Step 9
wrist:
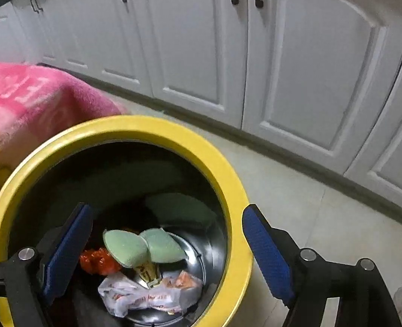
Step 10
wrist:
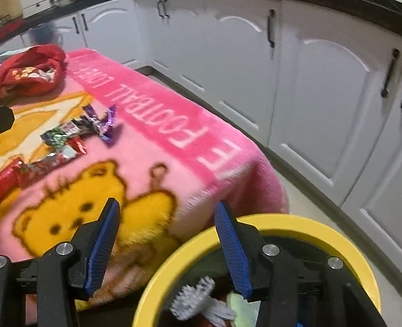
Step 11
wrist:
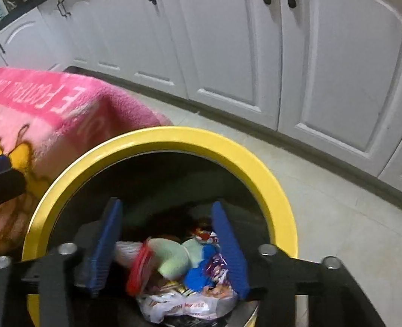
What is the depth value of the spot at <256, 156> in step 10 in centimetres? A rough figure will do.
29

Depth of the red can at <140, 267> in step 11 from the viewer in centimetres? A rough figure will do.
30

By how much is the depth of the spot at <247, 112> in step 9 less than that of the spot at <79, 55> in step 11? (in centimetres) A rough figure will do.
54

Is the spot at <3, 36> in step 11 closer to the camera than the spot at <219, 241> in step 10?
No.

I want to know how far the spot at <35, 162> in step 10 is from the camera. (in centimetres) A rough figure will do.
24

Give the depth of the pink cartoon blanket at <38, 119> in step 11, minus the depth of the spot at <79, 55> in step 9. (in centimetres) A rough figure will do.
-74

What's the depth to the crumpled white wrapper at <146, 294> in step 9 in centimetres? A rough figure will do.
31

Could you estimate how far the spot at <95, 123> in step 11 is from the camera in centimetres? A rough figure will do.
28

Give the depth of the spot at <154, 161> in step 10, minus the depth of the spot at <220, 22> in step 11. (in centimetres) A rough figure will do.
-28

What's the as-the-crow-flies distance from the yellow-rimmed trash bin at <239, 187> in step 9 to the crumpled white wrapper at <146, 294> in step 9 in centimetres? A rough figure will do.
25

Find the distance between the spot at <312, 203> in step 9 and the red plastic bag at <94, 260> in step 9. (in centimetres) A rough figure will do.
67

